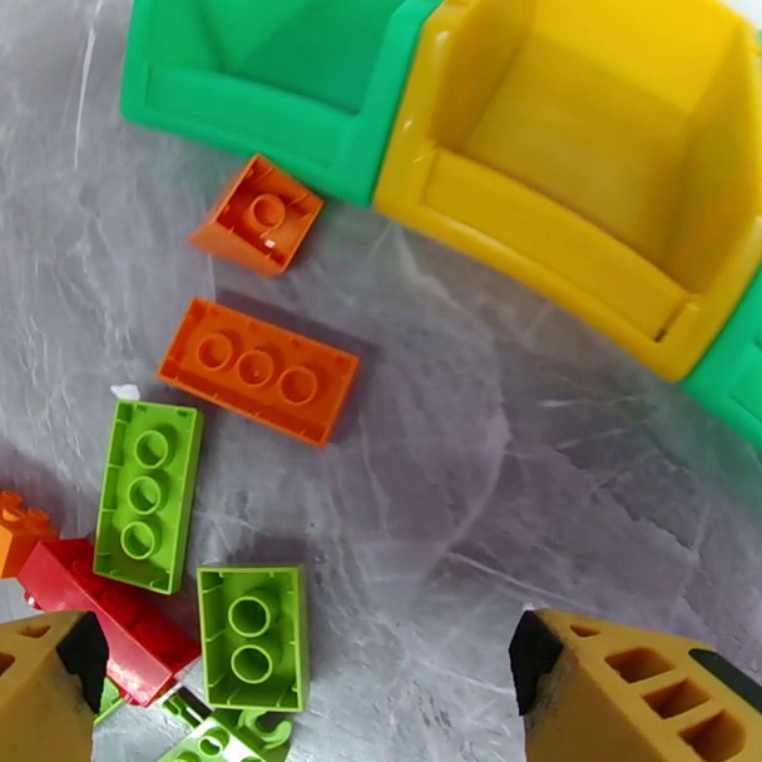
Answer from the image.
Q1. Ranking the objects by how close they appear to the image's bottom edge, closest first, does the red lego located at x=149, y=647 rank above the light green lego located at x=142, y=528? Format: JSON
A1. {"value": "yes"}

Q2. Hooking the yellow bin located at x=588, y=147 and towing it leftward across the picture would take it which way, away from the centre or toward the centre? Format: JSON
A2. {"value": "toward the centre"}

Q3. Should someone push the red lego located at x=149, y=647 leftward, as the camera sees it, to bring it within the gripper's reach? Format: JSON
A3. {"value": "no"}

